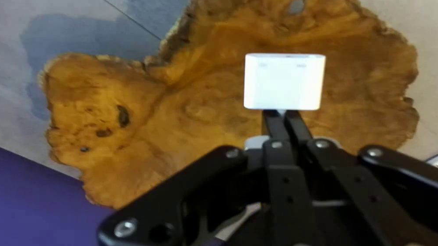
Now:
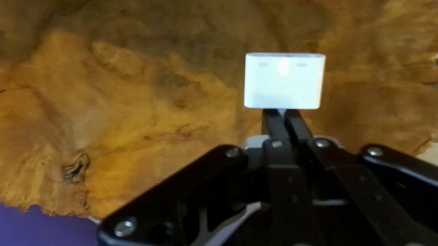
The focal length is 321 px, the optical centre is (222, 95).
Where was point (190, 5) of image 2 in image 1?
hidden
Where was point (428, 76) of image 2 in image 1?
[400, 107]
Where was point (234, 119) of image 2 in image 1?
hidden
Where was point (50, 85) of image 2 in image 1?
[156, 135]
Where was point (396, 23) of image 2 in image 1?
[378, 82]
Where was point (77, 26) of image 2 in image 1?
[176, 98]
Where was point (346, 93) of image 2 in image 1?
[353, 115]
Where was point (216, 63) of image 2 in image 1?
hidden
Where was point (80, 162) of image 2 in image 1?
hidden
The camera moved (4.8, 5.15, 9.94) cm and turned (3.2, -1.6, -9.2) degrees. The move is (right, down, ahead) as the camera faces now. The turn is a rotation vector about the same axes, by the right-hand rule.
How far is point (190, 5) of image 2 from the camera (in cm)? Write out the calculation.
Same point in image 1: hidden, so can't triangulate
Depth by eye ≈ 17.1 cm
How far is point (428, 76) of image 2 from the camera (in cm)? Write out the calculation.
Same point in image 1: (400, 107)
Lens distortion: small
Corrected for the turn = (400, 107) rotated by (-3.2, 1.6, 9.2) degrees = (407, 155)
Shift in y = 155 - 76 = 79 px
Pixels from centre = 155 - 95 = 60 px
Depth = (focal length · move down - pixels from centre · move ahead) / shift = (321 · 5.15 - 60 · 9.94) / 79 = (1653.15 - 596.4) / 79 = 1056.75 / 79 = 13.4 cm
